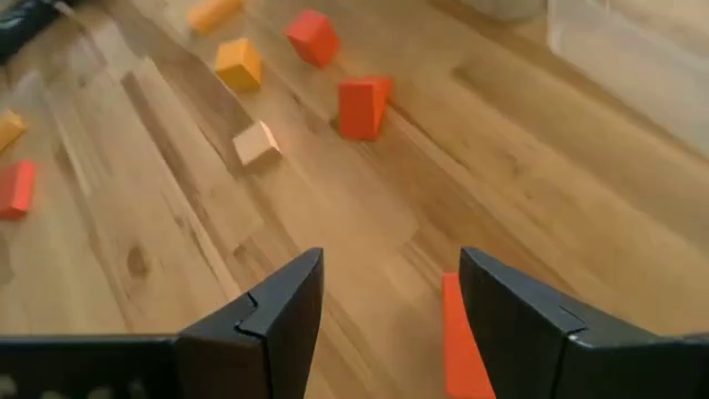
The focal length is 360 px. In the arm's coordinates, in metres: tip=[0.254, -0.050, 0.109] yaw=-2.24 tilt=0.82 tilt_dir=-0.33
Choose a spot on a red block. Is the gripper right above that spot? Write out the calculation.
Red block: at (463, 344)
Where the gripper would land: (446, 305)
Error right in the picture ≈ 0.008 m
Error up in the picture ≈ -0.021 m
Picture right, in the arm's axes = (cos(yaw), sin(yaw)) = (cos(-2.24), sin(-2.24)) = (-0.620, -0.784)
Picture up, in the arm's axes = (-sin(yaw), cos(yaw)) = (0.784, -0.620)
Move = error right · picture right + error up · picture up = 0.008 · (-0.620, -0.784) + (-0.021) · (0.784, -0.620) = (-0.021, 0.007) m
Goal = tip + move = (0.254, -0.050) + (-0.021, 0.007) = (0.233, -0.043) m
Distance to move = √((-0.021)² + 0.007²) = 0.022 m
Lined up (within 0.02 m)? 0.022 ≥ 0.02, so no
